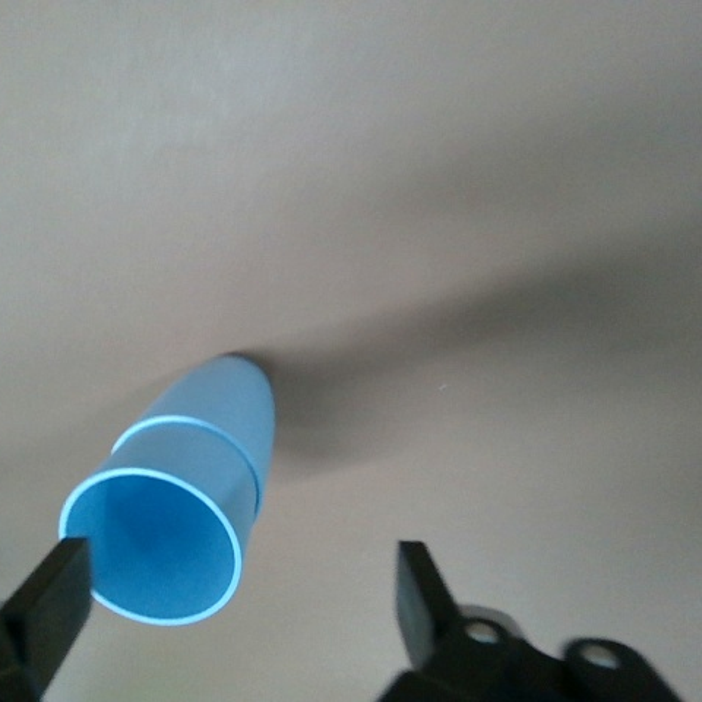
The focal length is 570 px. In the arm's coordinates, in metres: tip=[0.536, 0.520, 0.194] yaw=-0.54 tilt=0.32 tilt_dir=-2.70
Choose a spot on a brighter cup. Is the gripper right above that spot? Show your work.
Brighter cup: at (205, 493)
Spot straight below the gripper: (324, 332)
Gap right in the image ~ -0.027 m
Gap up in the image ~ -0.011 m
Image right, in the arm's axes = (cos(yaw), sin(yaw)) = (cos(-0.54), sin(-0.54)) = (0.858, -0.514)
Image up, in the arm's axes = (-sin(yaw), cos(yaw)) = (0.514, 0.858)
Move = gap right * image right + gap up * image up = -0.027 * (0.858, -0.514) + (-0.011) * (0.514, 0.858) = (-0.029, 0.004) m
Goal = tip + move = (0.536, 0.520) + (-0.029, 0.004) = (0.507, 0.524) m
Distance to move = sqrt((-0.029)**2 + 0.004**2) = 0.029 m
Lined up (within 0.02 m)? 0.029 >= 0.02, so no
